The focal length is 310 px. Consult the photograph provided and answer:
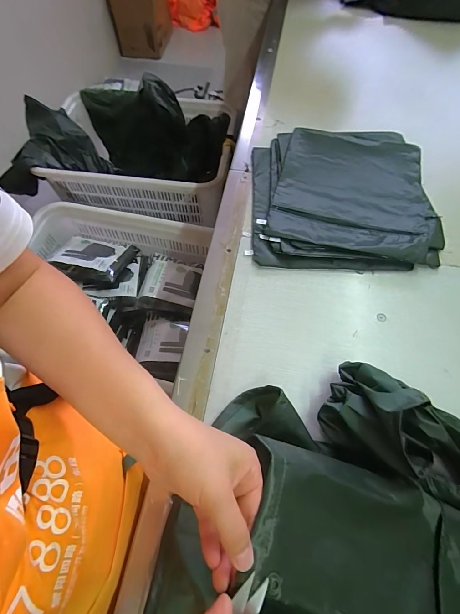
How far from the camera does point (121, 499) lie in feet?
1.124

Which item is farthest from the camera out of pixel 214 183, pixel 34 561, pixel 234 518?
pixel 214 183

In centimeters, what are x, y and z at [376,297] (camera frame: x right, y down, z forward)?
(23.2, -1.6, 49.8)

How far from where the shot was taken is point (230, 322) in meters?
0.471

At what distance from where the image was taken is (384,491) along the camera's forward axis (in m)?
0.292

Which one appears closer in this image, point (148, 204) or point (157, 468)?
point (157, 468)

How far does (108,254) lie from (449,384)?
107.4cm

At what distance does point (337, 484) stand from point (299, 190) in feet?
1.651

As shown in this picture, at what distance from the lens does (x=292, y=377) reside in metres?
0.432

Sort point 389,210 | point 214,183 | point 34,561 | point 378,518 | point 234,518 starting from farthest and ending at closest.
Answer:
1. point 214,183
2. point 389,210
3. point 378,518
4. point 34,561
5. point 234,518

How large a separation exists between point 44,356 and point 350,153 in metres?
0.672

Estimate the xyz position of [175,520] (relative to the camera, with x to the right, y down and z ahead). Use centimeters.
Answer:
(-5.9, 23.0, 33.8)

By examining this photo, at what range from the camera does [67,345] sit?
0.831ft

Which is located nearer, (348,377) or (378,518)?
(378,518)

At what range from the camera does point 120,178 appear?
3.987ft

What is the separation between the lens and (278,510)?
230 mm

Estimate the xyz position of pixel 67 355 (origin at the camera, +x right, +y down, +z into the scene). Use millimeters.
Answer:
(-130, 39, 252)

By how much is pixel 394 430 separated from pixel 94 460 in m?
0.301

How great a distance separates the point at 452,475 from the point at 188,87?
254.5cm

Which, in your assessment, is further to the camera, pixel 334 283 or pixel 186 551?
pixel 334 283

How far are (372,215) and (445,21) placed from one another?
1056 mm

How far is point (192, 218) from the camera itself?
1.378 meters

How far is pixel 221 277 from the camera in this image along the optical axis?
51.1 centimetres
